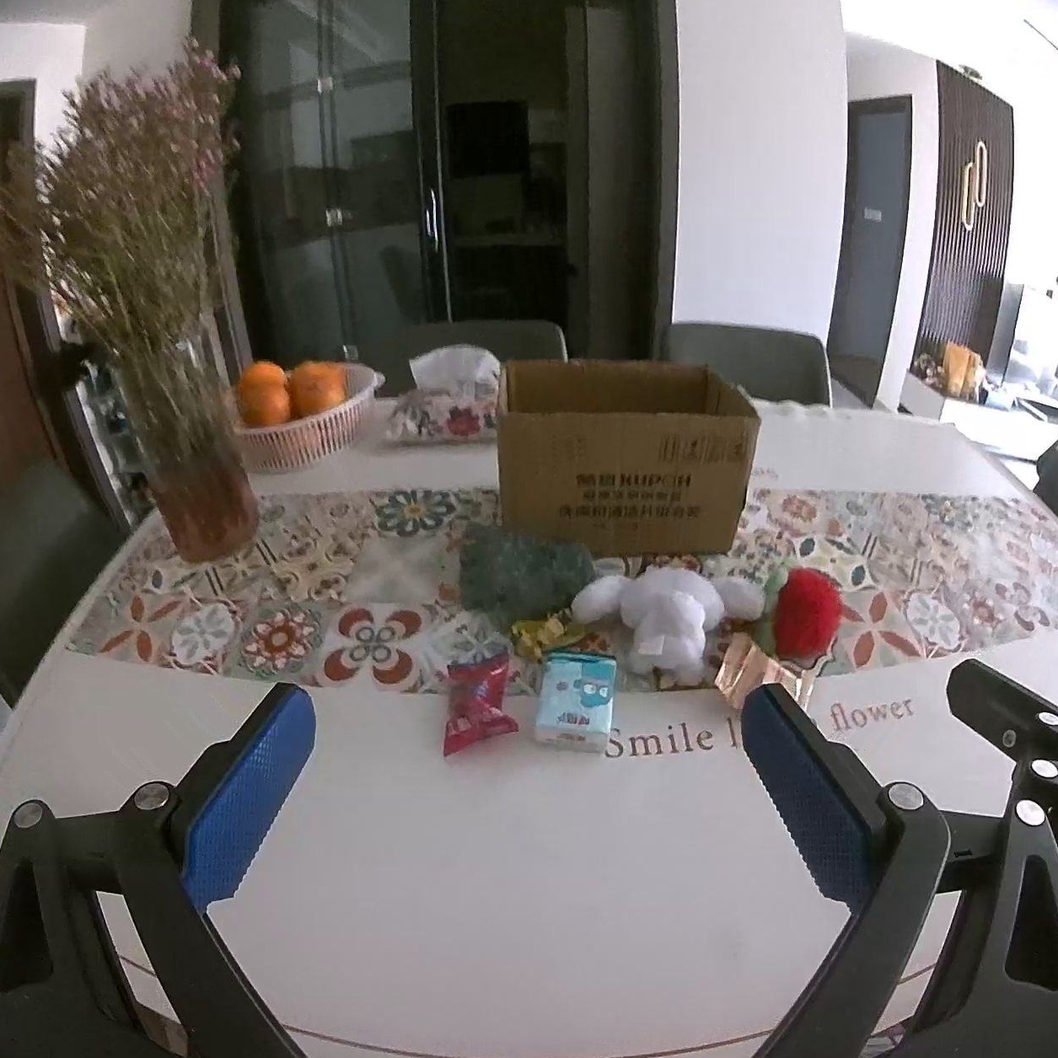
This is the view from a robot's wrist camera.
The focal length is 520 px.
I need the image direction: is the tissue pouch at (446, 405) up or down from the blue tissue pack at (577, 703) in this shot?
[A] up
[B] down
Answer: A
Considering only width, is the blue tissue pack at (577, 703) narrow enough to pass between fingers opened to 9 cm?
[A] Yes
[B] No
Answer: A
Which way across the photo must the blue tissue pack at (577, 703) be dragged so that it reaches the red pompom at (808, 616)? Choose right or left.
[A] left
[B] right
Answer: B
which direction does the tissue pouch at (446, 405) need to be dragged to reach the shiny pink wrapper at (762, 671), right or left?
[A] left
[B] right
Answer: B
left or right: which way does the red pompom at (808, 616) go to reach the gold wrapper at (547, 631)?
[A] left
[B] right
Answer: A
